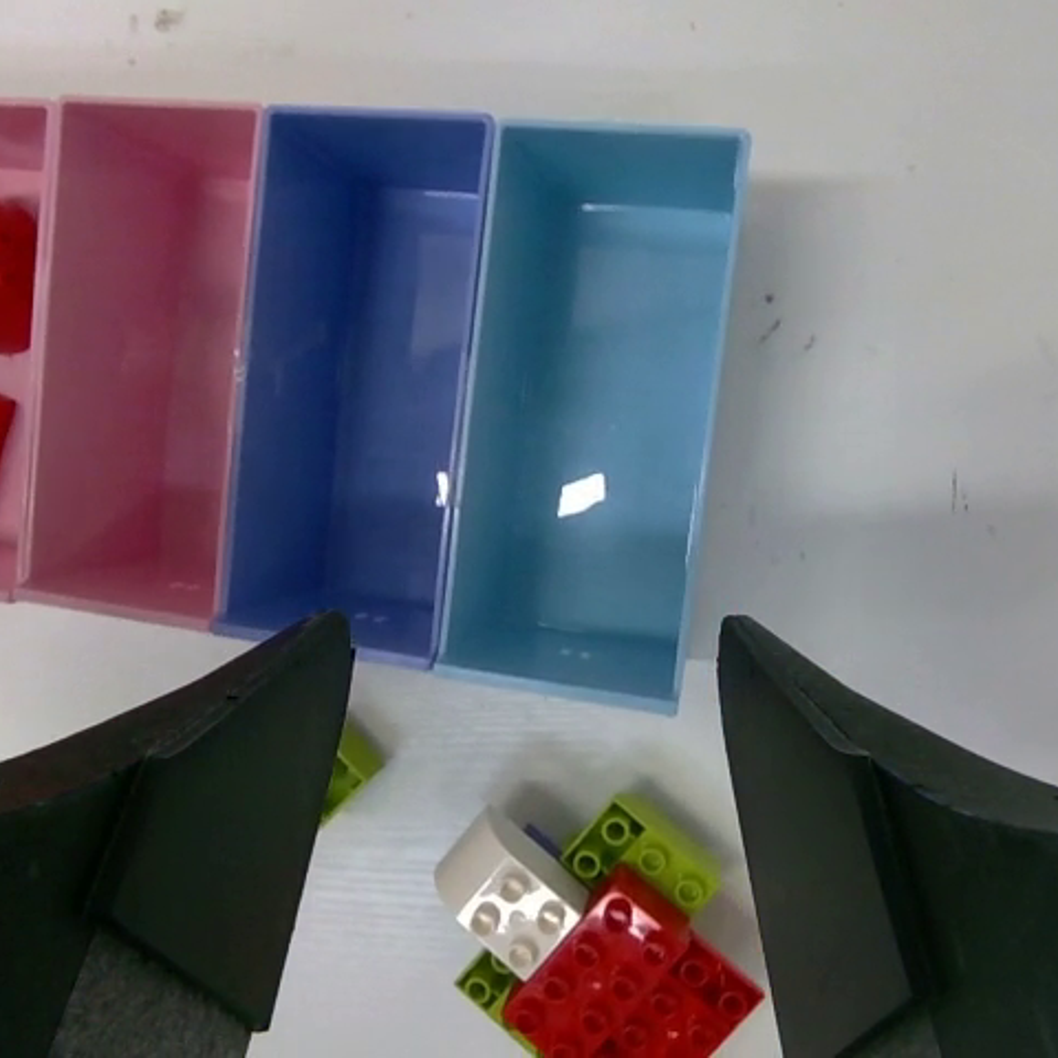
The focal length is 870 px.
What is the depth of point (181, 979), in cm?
8.7
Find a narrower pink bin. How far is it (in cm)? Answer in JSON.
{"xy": [150, 192], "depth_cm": 32.1}
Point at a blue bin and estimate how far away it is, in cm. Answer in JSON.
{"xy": [616, 221], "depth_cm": 31.5}
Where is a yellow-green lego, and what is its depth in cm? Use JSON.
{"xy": [635, 836], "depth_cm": 30.3}
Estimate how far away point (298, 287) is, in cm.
29.4
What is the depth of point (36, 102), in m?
0.28
